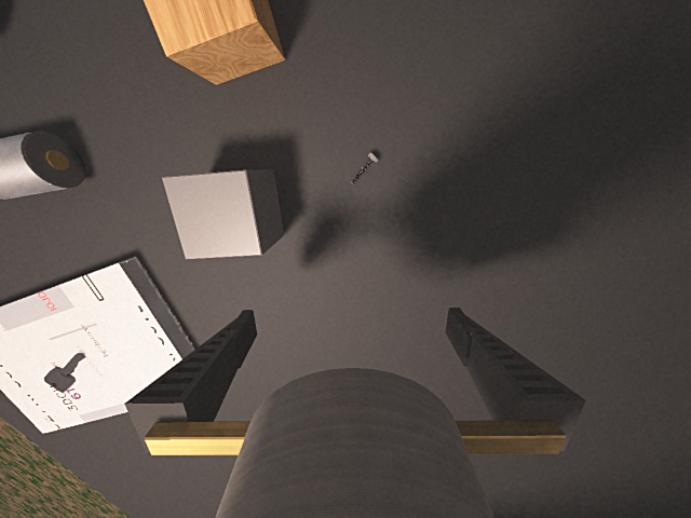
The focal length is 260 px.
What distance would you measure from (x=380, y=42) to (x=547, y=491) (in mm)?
408

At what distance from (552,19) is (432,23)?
0.204 feet

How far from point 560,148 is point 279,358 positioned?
0.248 m

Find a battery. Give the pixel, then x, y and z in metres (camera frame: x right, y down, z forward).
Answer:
[38,164], at (-0.177, -0.054, 0.151)

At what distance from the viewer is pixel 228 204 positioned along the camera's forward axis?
135 millimetres

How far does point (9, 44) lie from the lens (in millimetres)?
156

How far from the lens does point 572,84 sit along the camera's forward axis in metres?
0.147

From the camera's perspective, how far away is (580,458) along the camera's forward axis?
0.787 feet

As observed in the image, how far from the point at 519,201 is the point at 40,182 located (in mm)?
293

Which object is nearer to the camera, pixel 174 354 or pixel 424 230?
pixel 424 230

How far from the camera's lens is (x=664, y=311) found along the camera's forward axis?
0.188m

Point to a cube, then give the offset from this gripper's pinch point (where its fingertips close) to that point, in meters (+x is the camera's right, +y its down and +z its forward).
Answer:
(226,213), offset (-0.065, -0.058, -0.007)

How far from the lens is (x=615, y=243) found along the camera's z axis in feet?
0.572

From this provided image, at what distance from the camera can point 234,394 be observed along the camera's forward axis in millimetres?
237

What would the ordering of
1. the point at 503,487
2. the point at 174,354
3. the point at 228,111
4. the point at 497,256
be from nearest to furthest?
the point at 228,111
the point at 497,256
the point at 174,354
the point at 503,487

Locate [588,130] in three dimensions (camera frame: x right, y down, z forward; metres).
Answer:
(0.143, -0.076, 0.154)

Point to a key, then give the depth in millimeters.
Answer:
(64, 375), 215 millimeters

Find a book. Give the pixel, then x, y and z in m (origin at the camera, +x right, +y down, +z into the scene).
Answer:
(94,327), at (-0.193, 0.053, 0.201)

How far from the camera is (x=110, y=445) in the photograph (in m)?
0.270

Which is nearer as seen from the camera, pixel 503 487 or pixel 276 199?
pixel 276 199

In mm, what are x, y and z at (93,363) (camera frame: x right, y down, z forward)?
(-206, 85, 213)

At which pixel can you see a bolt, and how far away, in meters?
(364, 168), 0.163 meters
